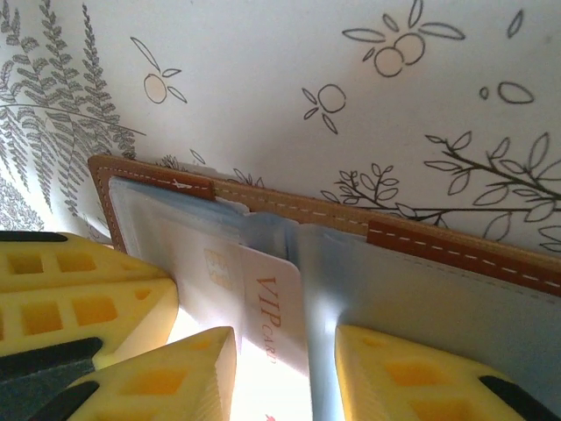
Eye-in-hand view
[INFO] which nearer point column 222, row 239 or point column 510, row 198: point column 510, row 198
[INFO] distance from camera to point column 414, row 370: 7.1 centimeters
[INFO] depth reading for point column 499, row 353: 6.9 centimeters
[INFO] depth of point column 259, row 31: 7.0 centimeters
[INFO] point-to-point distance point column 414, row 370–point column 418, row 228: 3.0 centimeters
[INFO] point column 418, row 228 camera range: 6.9 centimeters
